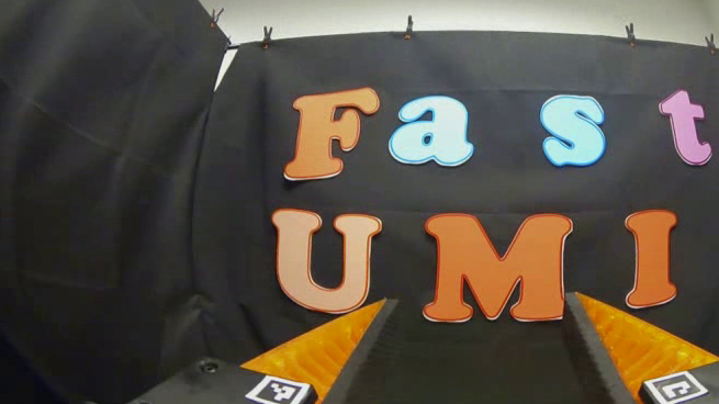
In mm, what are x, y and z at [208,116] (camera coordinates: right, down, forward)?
(-558, -303, 1144)

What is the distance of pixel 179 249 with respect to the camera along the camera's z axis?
3.137 ft

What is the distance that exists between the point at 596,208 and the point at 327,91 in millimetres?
869

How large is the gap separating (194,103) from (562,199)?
3.889ft

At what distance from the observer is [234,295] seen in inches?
38.44

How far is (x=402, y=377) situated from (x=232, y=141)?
0.918 meters

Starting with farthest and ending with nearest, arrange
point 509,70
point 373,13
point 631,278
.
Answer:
point 373,13 → point 509,70 → point 631,278

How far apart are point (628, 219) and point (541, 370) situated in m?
0.482

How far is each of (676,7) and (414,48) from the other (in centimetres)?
213.0

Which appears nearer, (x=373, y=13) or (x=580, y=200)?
(x=580, y=200)

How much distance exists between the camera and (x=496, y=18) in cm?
172.0

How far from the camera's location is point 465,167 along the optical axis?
0.839 metres

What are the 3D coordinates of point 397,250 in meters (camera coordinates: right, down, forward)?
(0.088, 0.135, 0.849)

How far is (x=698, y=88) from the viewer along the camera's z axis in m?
0.630

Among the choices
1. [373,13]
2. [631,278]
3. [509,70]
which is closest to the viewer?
[631,278]

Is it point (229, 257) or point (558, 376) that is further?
point (229, 257)

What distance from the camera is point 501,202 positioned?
782 millimetres

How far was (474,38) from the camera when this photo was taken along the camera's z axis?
973mm

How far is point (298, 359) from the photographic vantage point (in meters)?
0.106

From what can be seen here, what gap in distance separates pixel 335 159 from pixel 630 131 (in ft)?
2.679

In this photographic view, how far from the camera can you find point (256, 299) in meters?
0.970

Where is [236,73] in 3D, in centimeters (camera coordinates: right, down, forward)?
(-49.4, -50.7, 119.4)

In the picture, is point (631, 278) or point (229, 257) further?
point (229, 257)
